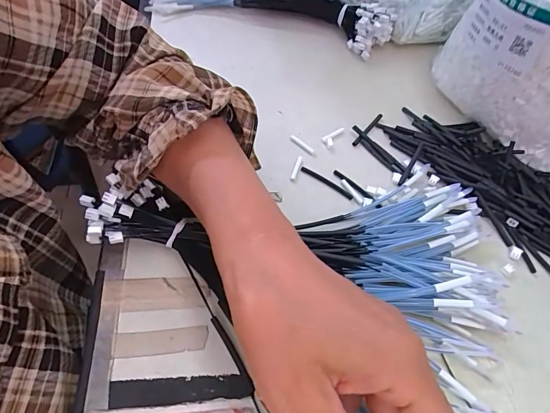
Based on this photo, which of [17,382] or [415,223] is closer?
[17,382]

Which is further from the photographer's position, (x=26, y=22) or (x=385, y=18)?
(x=385, y=18)

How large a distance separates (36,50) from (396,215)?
0.252 meters

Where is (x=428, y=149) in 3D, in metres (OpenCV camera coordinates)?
(0.136, -0.050, 0.327)

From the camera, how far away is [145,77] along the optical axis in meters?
0.231

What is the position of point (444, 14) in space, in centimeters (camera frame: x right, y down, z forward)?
(18.6, -21.0, 40.5)

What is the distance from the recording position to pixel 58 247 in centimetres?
24.7

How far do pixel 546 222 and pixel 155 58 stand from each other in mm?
313

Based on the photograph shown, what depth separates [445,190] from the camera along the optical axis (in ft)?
0.990

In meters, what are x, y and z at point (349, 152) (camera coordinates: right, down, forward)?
(0.066, -0.048, 0.328)

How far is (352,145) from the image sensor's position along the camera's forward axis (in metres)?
0.334

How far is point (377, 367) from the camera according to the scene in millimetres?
143

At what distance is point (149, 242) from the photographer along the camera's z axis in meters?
0.259

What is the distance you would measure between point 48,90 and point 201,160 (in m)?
0.106

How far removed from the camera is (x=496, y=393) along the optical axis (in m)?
0.229

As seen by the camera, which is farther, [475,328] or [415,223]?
[415,223]

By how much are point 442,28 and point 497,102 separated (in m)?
0.143

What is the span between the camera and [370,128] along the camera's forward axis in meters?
0.348

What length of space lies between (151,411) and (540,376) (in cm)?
24.1

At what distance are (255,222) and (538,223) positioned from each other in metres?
0.243

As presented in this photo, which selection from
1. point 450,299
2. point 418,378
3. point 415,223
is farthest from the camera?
point 415,223

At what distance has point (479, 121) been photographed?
33.9 cm

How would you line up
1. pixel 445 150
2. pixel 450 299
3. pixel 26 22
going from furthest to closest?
1. pixel 445 150
2. pixel 450 299
3. pixel 26 22
